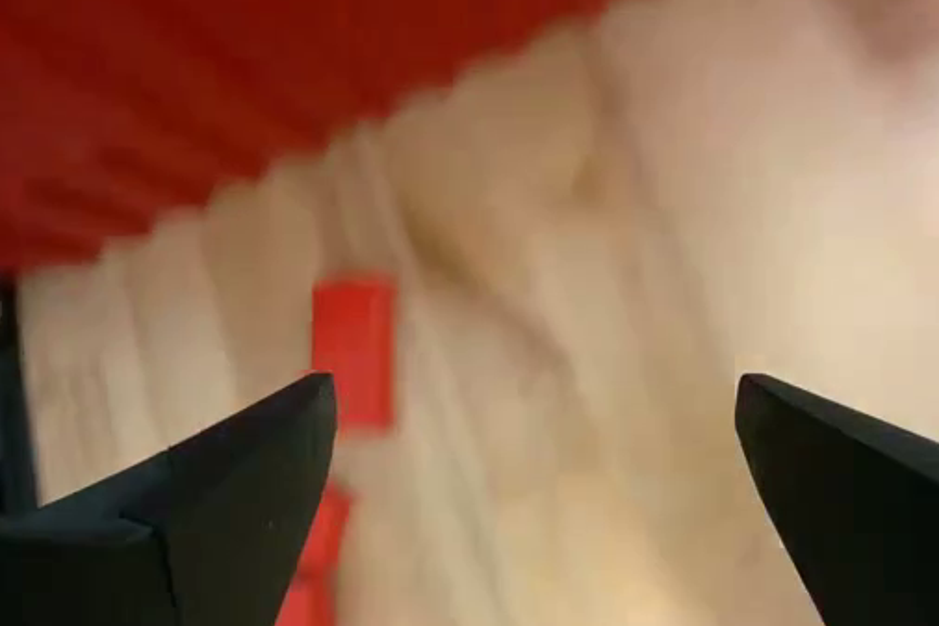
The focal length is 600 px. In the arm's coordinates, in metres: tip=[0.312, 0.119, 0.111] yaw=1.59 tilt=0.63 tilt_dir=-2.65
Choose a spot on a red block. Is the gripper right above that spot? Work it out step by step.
Red block: at (351, 299)
Going straight down, the gripper lands at: (620, 411)
Offset right in the image ≈ -0.098 m
Offset up in the image ≈ 0.042 m
Image right, in the arm's axes = (cos(yaw), sin(yaw)) = (cos(1.59), sin(1.59)) = (-0.019, 1.000)
Image up, in the arm's axes = (-sin(yaw), cos(yaw)) = (-1.000, -0.019)
Move = offset right * image right + offset up * image up = -0.098 * (-0.019, 1.000) + 0.042 * (-1.000, -0.019) = (-0.040, -0.099) m
Target = tip + move = (0.312, 0.119) + (-0.040, -0.099) = (0.272, 0.020) m
Length of the move = sqrt((-0.040)^2 + (-0.099)^2) = 0.107 m
Lined up (within 0.02 m)? 0.107 >= 0.02, so no
